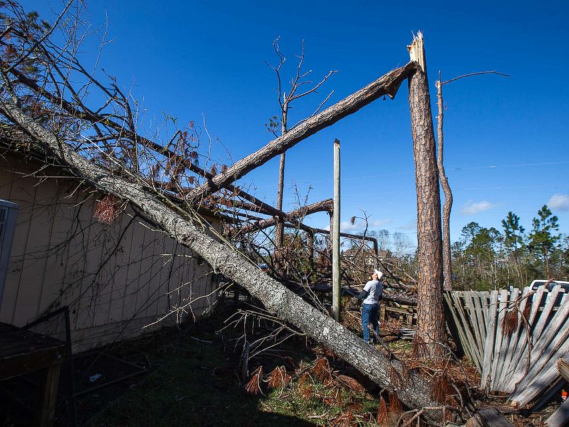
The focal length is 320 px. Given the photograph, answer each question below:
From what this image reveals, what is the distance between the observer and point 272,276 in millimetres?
6550

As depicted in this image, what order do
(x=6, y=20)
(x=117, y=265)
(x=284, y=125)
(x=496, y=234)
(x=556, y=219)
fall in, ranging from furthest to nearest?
(x=496, y=234) → (x=556, y=219) → (x=284, y=125) → (x=117, y=265) → (x=6, y=20)

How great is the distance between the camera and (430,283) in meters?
4.87

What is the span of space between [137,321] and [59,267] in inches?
70.6

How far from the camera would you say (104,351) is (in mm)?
4543

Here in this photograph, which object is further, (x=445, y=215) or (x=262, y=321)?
(x=445, y=215)

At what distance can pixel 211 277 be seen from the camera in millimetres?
7695

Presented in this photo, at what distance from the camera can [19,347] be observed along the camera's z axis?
2181 mm

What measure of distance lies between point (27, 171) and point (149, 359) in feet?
9.71

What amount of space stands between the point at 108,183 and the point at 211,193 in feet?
6.13

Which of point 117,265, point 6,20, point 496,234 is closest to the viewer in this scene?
point 6,20

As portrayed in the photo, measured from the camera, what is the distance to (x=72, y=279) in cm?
433

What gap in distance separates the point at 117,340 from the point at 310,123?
4579 millimetres

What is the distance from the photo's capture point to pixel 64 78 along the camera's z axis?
4.13m

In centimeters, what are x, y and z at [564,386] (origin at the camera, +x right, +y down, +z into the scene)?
(283, 175, 335)

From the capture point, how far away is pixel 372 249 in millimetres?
8059

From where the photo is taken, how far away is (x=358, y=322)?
291 inches

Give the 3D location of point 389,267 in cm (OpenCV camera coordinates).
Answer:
(261, 133, 805)

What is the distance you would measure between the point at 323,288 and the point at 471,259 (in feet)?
39.2

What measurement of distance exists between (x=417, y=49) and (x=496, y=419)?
197 inches

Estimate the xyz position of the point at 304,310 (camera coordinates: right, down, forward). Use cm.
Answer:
(20, 100, 328)

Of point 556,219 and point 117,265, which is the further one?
point 556,219

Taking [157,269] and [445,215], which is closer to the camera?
[157,269]
